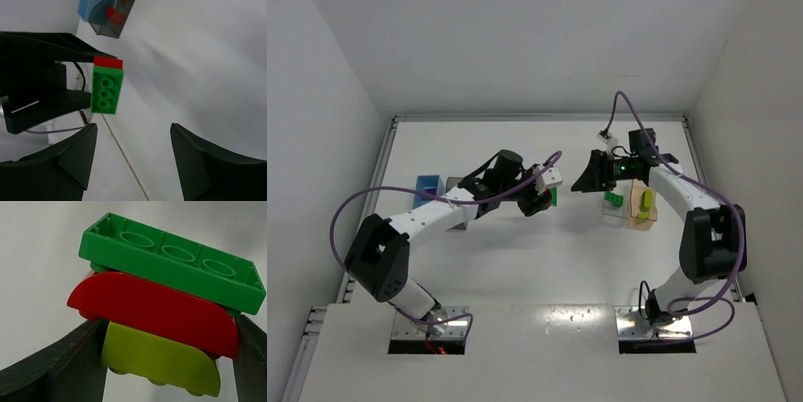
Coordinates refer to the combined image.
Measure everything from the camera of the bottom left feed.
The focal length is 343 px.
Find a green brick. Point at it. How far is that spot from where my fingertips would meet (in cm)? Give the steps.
Where the fingertips would meet: pixel (170, 321), depth: about 14.9 cm
Green brick: pixel (171, 261), depth: about 11.6 cm
Ahead = object depth - fingertip depth = 11.6 - 14.9 = -3.3 cm
Right of the fingertips: about 0.2 cm
Down from the fingertips: about -2.4 cm
Distance = sqrt(ahead^2 + right^2 + down^2) = sqrt((-3.3)^2 + 0.2^2 + (-2.4)^2) = 4.1 cm
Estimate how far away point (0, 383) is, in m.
0.077
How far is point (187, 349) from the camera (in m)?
0.124
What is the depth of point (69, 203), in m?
0.320
